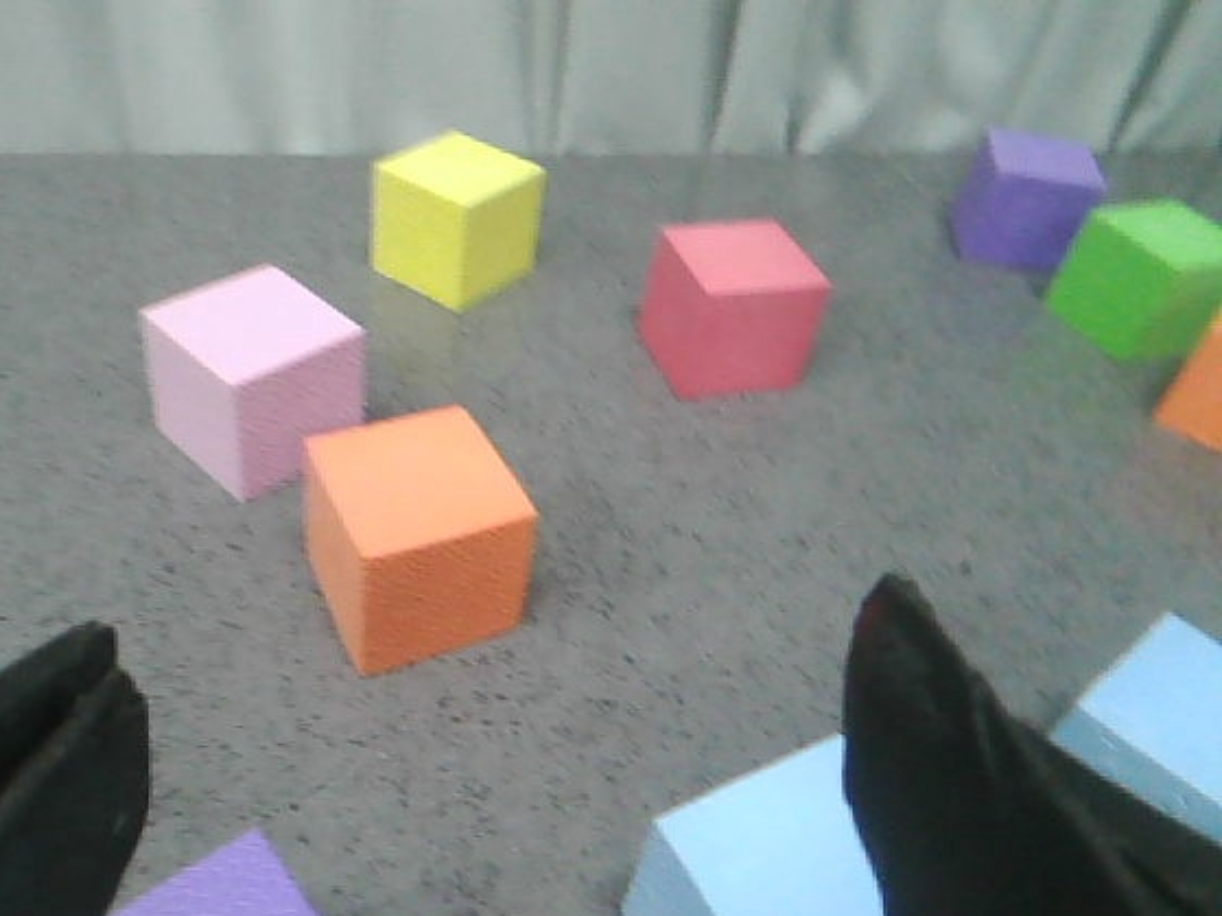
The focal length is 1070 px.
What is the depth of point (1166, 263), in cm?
52.2
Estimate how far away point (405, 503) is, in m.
0.340
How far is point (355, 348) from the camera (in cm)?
41.4
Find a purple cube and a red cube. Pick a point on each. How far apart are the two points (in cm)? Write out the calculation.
Purple cube: at (1030, 191), depth: about 59.4 cm
Red cube: at (737, 296), depth: about 46.2 cm
Difference in the image plane: about 20.2 cm
Depth difference = 59.4 - 46.2 = 13.2 cm
Straight-line distance = sqrt(difference in the image plane^2 + depth difference^2) = sqrt(20.2^2 + 13.2^2) = 24.1 cm
